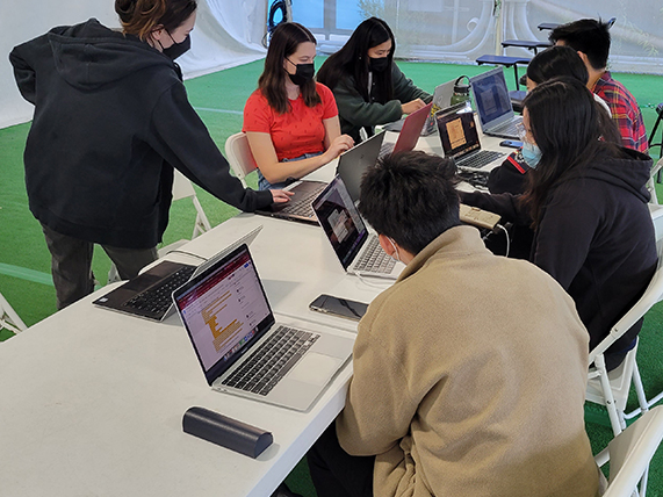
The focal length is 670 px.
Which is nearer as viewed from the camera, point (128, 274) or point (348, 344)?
point (348, 344)

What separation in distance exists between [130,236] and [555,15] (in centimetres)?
783

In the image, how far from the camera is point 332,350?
4.97 ft

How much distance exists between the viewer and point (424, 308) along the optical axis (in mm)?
1157

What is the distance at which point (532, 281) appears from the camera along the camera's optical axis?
1.19m

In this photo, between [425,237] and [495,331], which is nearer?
[495,331]

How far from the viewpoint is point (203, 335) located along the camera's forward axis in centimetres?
135

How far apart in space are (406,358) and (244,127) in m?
1.86

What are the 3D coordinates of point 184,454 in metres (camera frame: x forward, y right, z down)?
(1.22, -0.27, 0.37)

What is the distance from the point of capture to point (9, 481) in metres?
1.16

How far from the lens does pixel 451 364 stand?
1.11m

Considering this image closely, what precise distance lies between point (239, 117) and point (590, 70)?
155 inches

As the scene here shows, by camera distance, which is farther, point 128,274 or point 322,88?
point 322,88

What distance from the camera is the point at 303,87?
113 inches

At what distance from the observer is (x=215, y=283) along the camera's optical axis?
1381 millimetres

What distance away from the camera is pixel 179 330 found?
1633 millimetres

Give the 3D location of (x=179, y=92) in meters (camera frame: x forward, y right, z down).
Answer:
(1.94, -0.45, -0.46)

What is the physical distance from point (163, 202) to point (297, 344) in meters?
0.90

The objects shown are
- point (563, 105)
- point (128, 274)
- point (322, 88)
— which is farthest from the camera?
point (322, 88)

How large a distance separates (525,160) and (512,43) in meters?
4.80

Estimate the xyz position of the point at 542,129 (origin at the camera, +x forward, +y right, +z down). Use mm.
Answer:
(1900, 605, -341)

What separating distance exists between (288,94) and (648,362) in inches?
72.1

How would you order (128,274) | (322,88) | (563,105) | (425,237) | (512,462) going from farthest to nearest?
1. (322,88)
2. (128,274)
3. (563,105)
4. (425,237)
5. (512,462)
